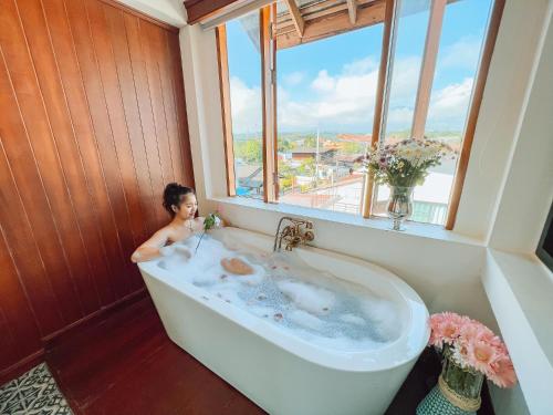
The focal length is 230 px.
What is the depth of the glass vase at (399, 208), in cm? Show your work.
Endpoints: (401, 186), (398, 230)
Actual size ≈ 26.8 cm
Apparent size = √((401 − 398)² + (230 − 186)²) = 44 px
Distance = focal length × actual size ÷ apparent size = 230 × 26.8 ÷ 44 = 140.1 cm
